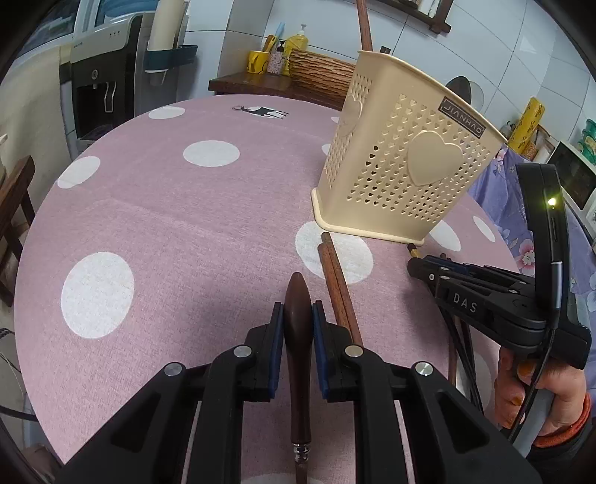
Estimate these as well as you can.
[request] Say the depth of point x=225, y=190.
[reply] ~0.206 meters
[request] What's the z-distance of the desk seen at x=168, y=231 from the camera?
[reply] ~0.160 meters
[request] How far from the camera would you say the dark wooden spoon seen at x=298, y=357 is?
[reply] ~0.103 meters
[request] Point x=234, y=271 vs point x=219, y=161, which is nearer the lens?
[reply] Point x=234, y=271
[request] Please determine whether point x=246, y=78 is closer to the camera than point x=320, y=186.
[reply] No
